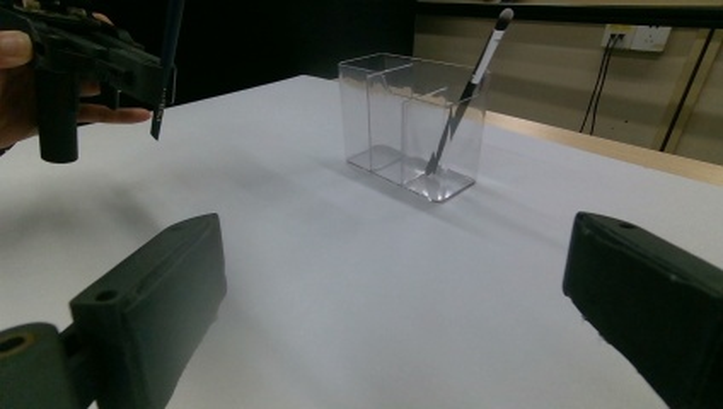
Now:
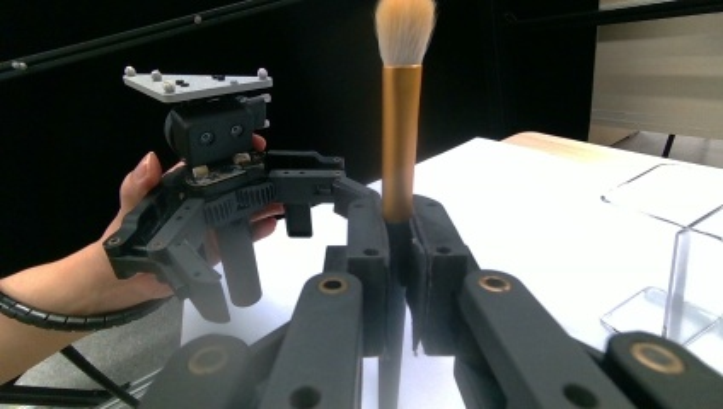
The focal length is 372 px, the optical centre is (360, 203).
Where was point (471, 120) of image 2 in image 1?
hidden
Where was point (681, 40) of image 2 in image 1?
[472, 41]
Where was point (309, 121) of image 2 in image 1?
hidden
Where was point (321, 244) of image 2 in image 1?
[145, 135]
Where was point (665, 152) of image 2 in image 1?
hidden
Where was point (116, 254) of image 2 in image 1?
moved
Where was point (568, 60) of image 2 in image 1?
[394, 40]
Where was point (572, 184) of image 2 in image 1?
hidden
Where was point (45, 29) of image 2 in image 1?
out of view
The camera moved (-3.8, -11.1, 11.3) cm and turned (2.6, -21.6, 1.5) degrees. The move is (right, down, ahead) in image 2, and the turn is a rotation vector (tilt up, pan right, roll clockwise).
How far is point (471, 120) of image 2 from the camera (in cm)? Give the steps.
In image 1: hidden, so can't triangulate
Estimated depth ≈ 151.2 cm
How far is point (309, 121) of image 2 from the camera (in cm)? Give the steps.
In image 1: hidden, so can't triangulate
Estimated depth ≈ 122.9 cm
